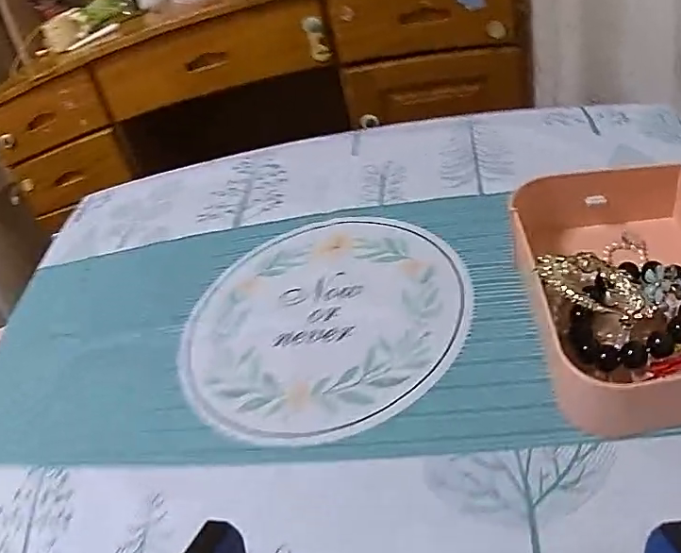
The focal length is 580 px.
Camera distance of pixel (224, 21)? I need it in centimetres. 100.9
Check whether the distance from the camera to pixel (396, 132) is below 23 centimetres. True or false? false
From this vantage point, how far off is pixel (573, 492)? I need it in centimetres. 24.8
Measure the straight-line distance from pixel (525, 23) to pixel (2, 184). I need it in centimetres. 125.5
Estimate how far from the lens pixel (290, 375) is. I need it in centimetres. 35.4
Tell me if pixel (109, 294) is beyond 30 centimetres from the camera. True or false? true
